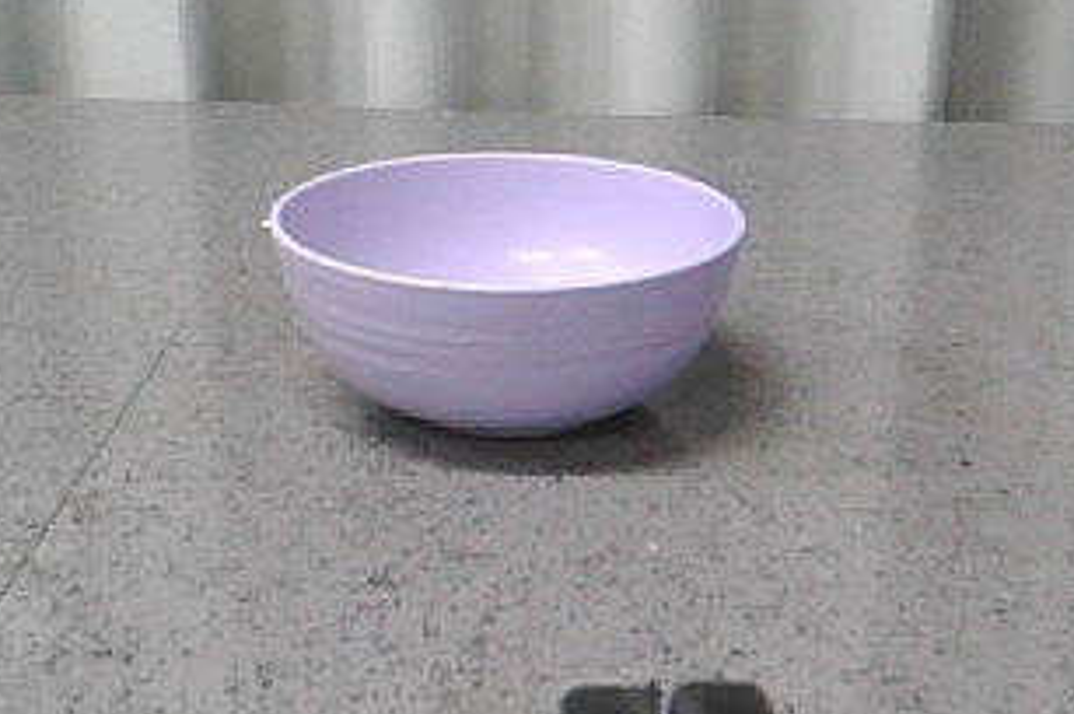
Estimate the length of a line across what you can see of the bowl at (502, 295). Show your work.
Actual size: about 11.5 cm
Endpoints: (295, 295), (725, 295)
Apparent size = 725 - 295 = 430 px
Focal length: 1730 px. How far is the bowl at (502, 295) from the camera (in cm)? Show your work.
Depth = focal length * actual size / apparent size = 1730 * 11.5 / 430 = 46.3 cm
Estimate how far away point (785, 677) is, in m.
0.376
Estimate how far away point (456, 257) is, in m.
0.545
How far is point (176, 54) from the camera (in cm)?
85.9
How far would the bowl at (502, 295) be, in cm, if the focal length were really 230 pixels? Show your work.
Depth = focal length * actual size / apparent size = 230 * 11.5 / 430 = 6.2 cm
